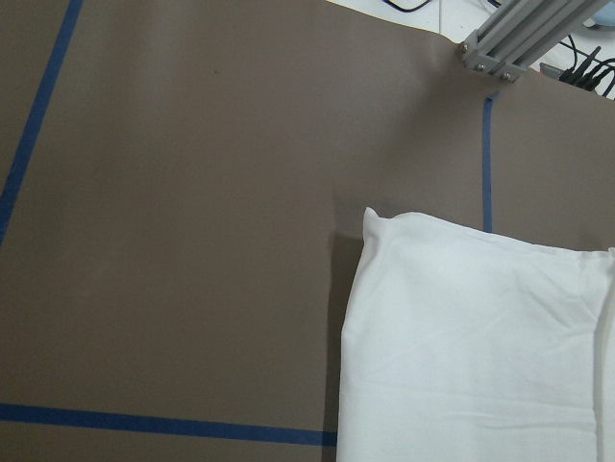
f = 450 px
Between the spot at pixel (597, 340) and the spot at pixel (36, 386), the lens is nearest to the spot at pixel (36, 386).
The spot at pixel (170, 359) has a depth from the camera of 31.2 centimetres.
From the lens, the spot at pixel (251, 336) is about 33.3 centimetres away.
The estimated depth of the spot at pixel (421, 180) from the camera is 42.0 centimetres.
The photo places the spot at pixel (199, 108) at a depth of 37.1 centimetres.
